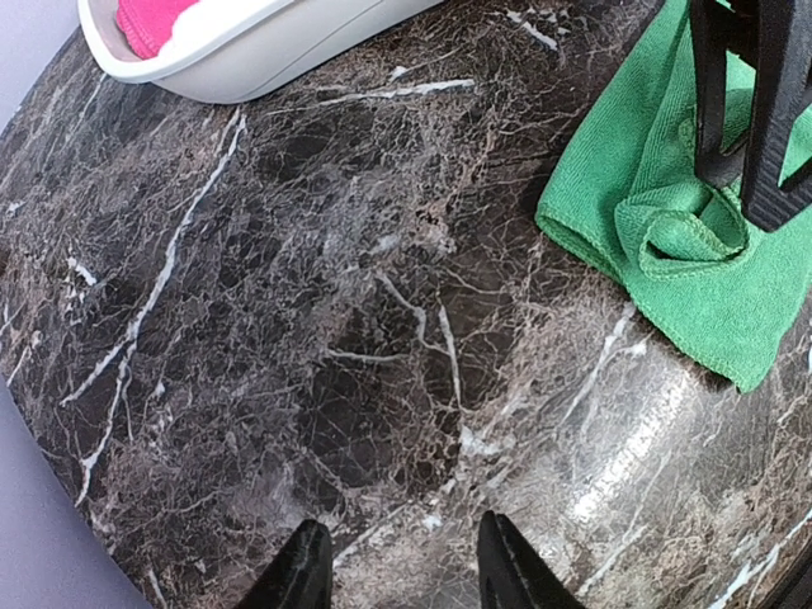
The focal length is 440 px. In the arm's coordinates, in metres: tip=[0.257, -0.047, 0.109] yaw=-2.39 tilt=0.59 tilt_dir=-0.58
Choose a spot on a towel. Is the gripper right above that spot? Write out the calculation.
Towel: at (720, 284)
Spot straight below the gripper: (438, 456)
Offset right in the picture ≈ 0.138 m
Offset up in the picture ≈ 0.073 m
Picture right, in the arm's axes = (cos(yaw), sin(yaw)) = (cos(-2.39), sin(-2.39)) = (-0.731, -0.683)
Picture up, in the arm's axes = (-sin(yaw), cos(yaw)) = (0.683, -0.731)
Move = offset right × picture right + offset up × picture up = 0.138 × (-0.731, -0.683) + 0.073 × (0.683, -0.731) = (-0.051, -0.148) m
New position = tip + move = (0.257, -0.047) + (-0.051, -0.148) = (0.206, -0.195) m
Length of the move = √((-0.051)² + (-0.148)²) = 0.157 m
Lined up (within 0.02 m)? 0.157 ≥ 0.02, so no
